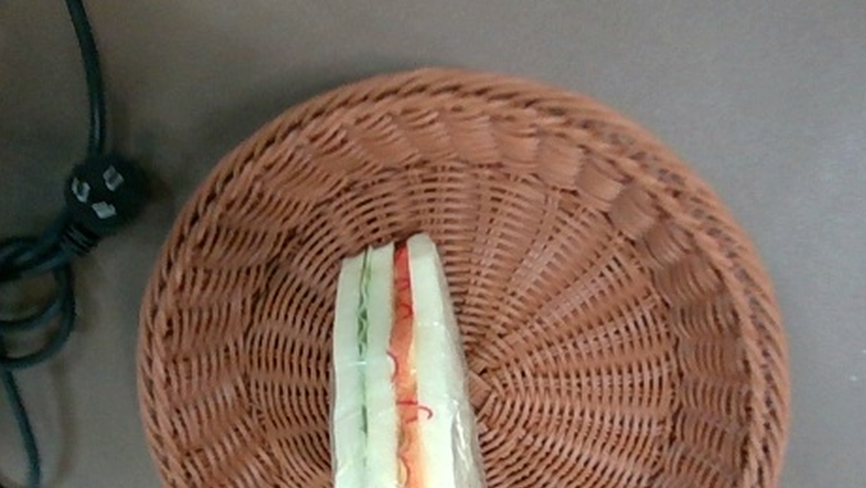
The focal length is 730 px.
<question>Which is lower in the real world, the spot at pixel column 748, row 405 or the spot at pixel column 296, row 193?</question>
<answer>The spot at pixel column 296, row 193.</answer>
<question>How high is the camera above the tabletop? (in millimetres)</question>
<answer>354 mm.</answer>
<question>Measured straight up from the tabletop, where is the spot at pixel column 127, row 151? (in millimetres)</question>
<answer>0 mm.</answer>
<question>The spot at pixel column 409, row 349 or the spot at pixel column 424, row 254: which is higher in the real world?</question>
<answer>The spot at pixel column 409, row 349.</answer>
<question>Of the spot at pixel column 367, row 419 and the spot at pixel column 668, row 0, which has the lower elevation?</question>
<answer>The spot at pixel column 668, row 0.</answer>
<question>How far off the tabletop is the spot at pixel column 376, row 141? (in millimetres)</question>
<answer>28 mm.</answer>
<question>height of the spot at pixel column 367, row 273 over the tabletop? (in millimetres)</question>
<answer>34 mm.</answer>
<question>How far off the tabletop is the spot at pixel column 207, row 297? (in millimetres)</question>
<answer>33 mm.</answer>
